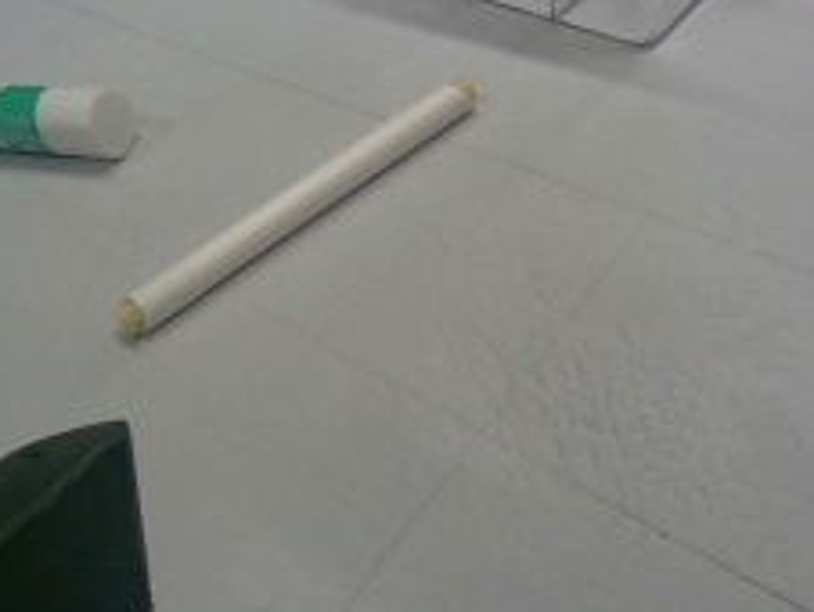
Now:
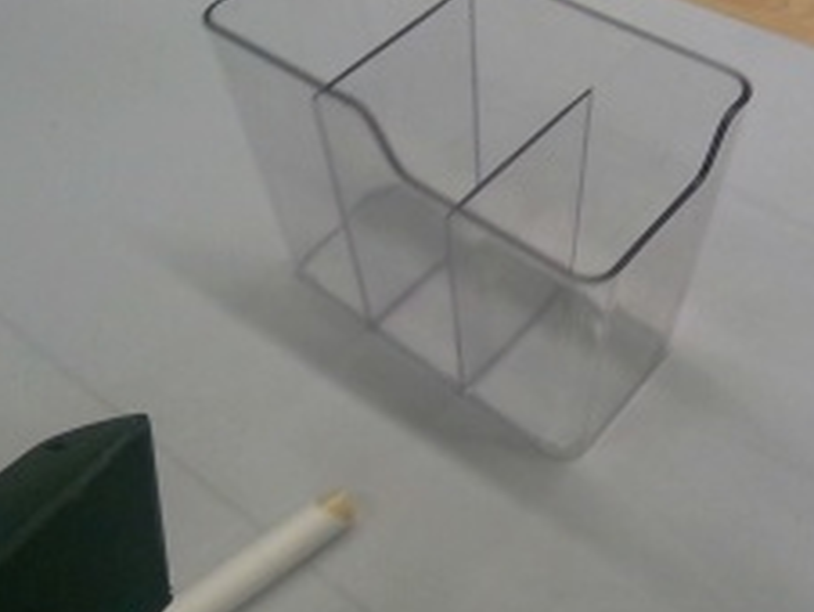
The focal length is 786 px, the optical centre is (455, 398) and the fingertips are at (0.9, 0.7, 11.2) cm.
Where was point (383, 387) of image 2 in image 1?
[489, 33]
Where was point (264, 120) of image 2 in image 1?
out of view
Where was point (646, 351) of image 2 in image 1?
out of view
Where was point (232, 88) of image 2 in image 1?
out of view
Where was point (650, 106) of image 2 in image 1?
out of view
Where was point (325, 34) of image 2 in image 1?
out of view
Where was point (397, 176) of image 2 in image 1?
out of view
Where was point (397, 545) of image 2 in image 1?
[514, 117]
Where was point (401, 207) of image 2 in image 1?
out of view
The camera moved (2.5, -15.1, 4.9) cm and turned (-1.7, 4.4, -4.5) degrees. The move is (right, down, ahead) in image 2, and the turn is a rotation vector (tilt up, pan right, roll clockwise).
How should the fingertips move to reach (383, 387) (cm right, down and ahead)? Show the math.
Same point in image 1: (489, 33)
Lens distortion: small
With the camera's turn undone = (489, 33) rotated by (1.7, -4.4, 4.5) degrees = (459, 6)
Parallax in y = 6 - 387 = -381 px
Pixels from centre = 6 - 398 = -392 px
Depth = (focal length · move down - pixels from centre · move ahead) / parallax = (786 · (-15.1) - (-392) · 4.9) / (-381) = (-11868.6 - (-1920.8)) / (-381) = -9947.8 / (-381) = 26.1 cm
Right of the camera = (x - centre x) · depth / focal length = (383 - 455) · 26.1 / 786 = -2.4 cm
Down from the camera = (y - centre y) · depth / focal length = (387 - 398) · 26.1 / 786 = -0.4 cm
From the fingertips = (right, down, depth) - fingertips = (-2.4, -0.4, 26.1) - (0.9, 0.7, 11.2) = (-3.3, -1.1, 14.9) cm
If I closed now, would that point be between the fingertips? no
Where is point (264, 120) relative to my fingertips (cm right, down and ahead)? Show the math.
Same point in image 1: out of view, so can't triangulate
Depth by eye ≈ 22.9 cm
Right of the camera = (x - centre x) · depth / focal length = (264 - 455) · 22.9 / 786 = -5.6 cm
Down from the camera = (y - centre y) · depth / focal length = (120 - 398) · 22.9 / 786 = -8.1 cm
From the fingertips = (right, down, depth) - fingertips = (-5.6, -8.1, 22.9) - (0.9, 0.7, 11.2) = (-6.5, -8.8, 11.7) cm
If I closed now, would that point be between the fingertips? no
